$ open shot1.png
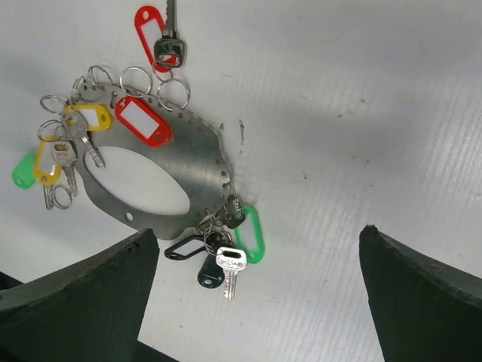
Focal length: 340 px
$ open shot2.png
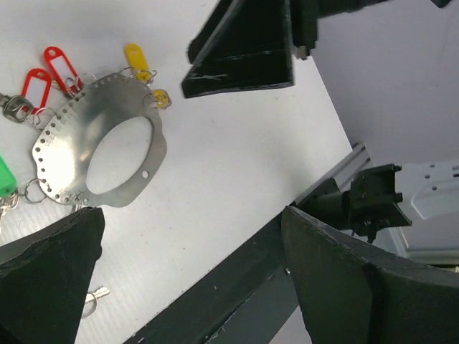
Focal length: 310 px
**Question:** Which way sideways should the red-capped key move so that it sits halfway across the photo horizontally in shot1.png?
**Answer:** right

